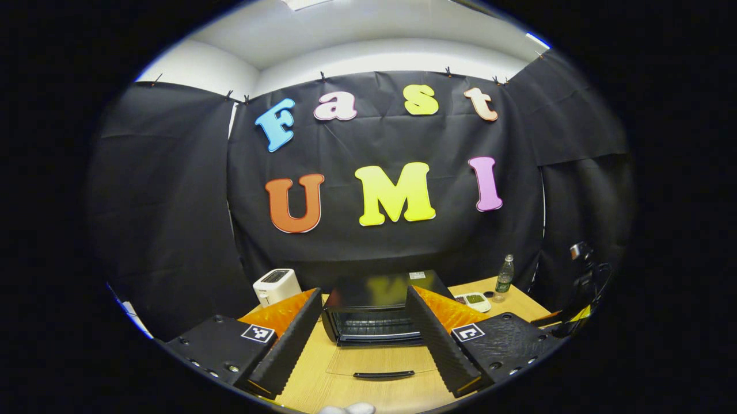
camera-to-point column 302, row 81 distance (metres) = 0.792
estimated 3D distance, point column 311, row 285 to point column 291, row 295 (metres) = 0.172
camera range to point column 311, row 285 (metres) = 0.759
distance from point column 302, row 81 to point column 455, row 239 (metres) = 1.283
